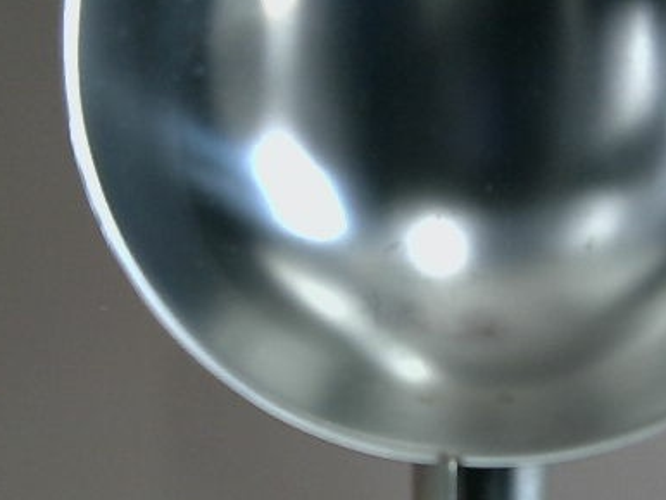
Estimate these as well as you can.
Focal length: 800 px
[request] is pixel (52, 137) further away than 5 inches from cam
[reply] Yes.
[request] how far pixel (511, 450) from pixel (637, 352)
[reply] Around 1.3 inches.
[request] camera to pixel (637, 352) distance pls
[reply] Close to 4.7 inches.
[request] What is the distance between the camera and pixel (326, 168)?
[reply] Roughly 5.4 inches.
